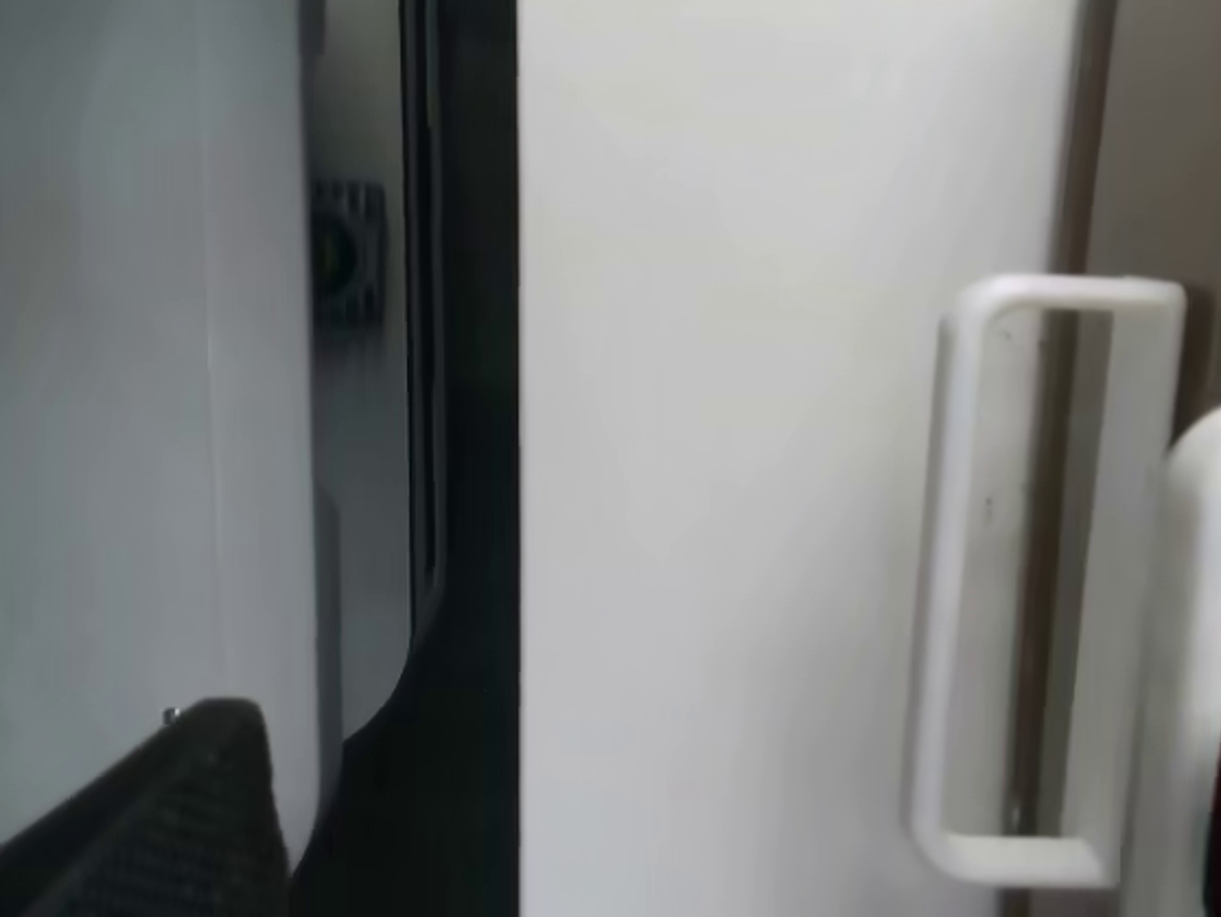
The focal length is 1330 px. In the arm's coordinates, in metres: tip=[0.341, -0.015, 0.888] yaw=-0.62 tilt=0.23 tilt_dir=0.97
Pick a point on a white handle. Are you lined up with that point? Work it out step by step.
White handle: pixel (1149, 309)
Where the gripper would land: (694, 415)
Error right in the picture: about 0.067 m
Error up in the picture: about 0.030 m
Picture right, in the arm's axes = (cos(yaw), sin(yaw)) = (cos(-0.62), sin(-0.62)) = (0.814, -0.581)
Picture up, in the arm's axes = (-sin(yaw), cos(yaw)) = (0.581, 0.814)
Move = error right * picture right + error up * picture up = 0.067 * (0.814, -0.581) + 0.030 * (0.581, 0.814) = (0.072, -0.015) m
Target = tip + move = (0.341, -0.015) + (0.072, -0.015) = (0.413, -0.030) m
Distance to move = sqrt(0.072^2 + (-0.015)^2) = 0.074 m
Lined up (within 0.02 m)? 0.074 >= 0.02, so no
